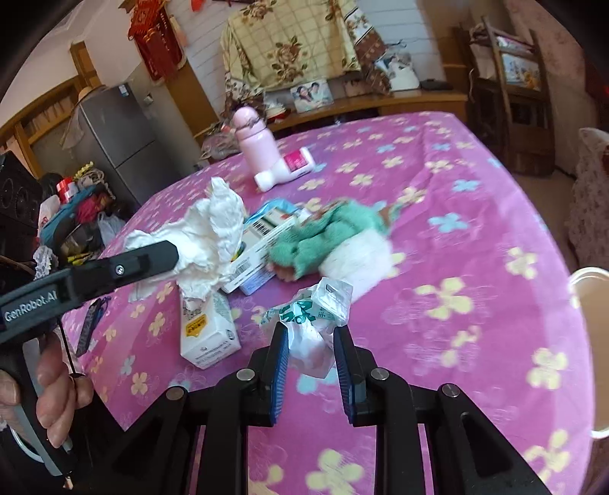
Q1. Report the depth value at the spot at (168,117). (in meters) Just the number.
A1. 1.578

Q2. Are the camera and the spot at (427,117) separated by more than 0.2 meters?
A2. Yes

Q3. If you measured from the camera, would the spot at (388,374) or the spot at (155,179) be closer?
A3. spot at (388,374)

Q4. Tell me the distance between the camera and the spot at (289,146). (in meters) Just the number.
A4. 0.619

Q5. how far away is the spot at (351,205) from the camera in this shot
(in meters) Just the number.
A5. 0.216

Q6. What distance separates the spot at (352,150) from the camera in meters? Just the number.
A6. 0.443

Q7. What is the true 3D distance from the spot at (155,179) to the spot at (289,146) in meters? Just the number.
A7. 1.588

